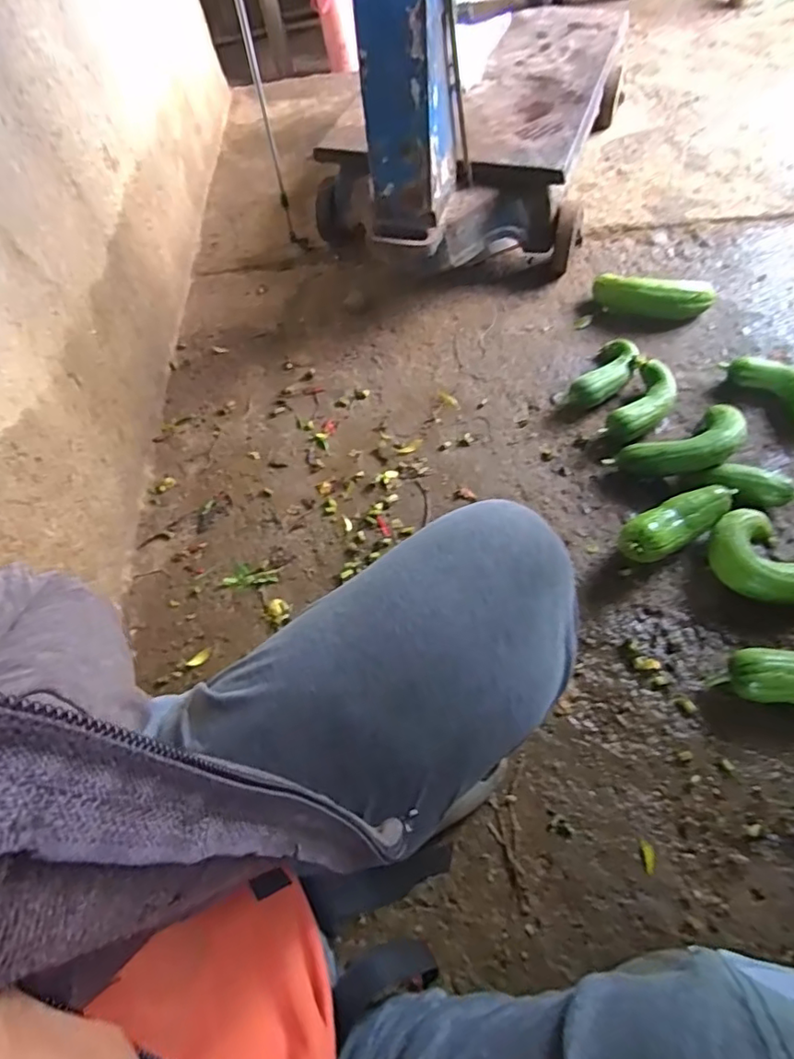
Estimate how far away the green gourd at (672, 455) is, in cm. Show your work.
Edges: (618, 469), (741, 411)
Physical size ≈ 20.7 cm
Size in the image = √((741 - 618)² + (469 - 411)²) = 136 px
Focal length ≈ 570 px
Distance from the camera = focal length × physical size / size in the image = 570 × 20.7 / 136 = 86.8 cm
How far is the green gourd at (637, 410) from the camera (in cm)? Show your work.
Edges: (666, 365), (618, 445)
Physical size ≈ 15.2 cm
Size in the image = √((666 - 618)² + (445 - 365)²) = 93 px
Distance from the camera = focal length × physical size / size in the image = 570 × 15.2 / 93 = 93.2 cm
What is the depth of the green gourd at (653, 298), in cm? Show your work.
Edges: (591, 294), (713, 304)
Physical size ≈ 22.6 cm
Size in the image = √((713 - 591)² + (304 - 294)²) = 122 px
Distance from the camera = focal length × physical size / size in the image = 570 × 22.6 / 122 = 105.6 cm
